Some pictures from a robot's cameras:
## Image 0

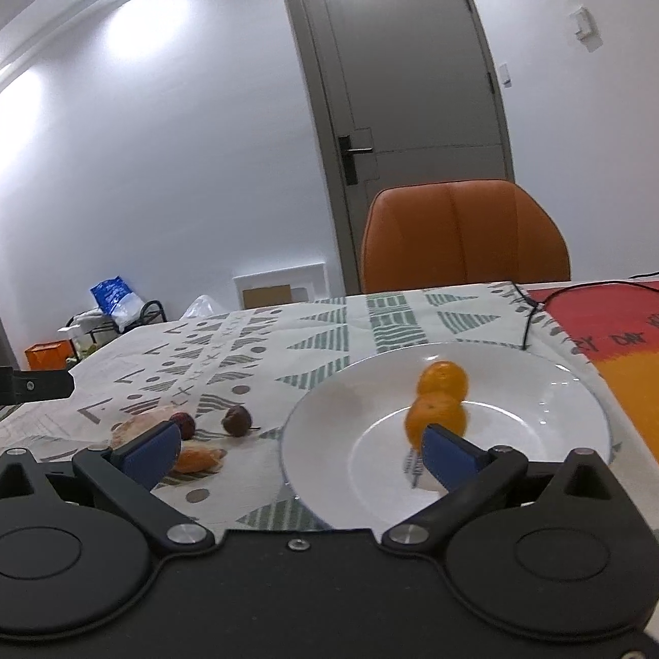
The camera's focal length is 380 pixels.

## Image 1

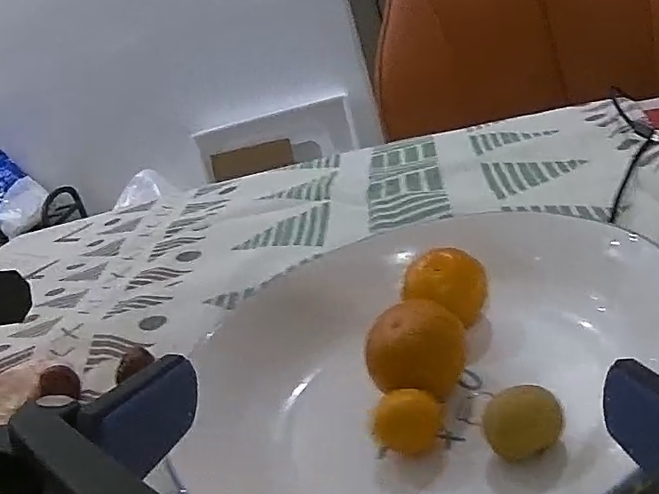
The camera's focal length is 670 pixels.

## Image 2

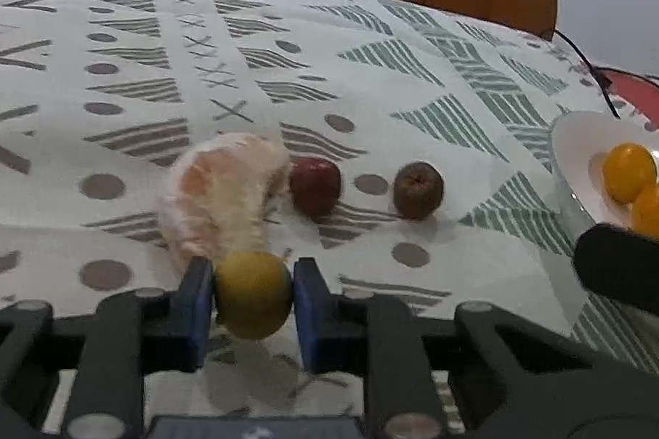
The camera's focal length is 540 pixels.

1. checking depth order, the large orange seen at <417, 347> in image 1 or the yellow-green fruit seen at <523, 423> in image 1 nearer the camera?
the yellow-green fruit
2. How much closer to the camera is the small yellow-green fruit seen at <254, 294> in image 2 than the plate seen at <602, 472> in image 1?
6.7 cm
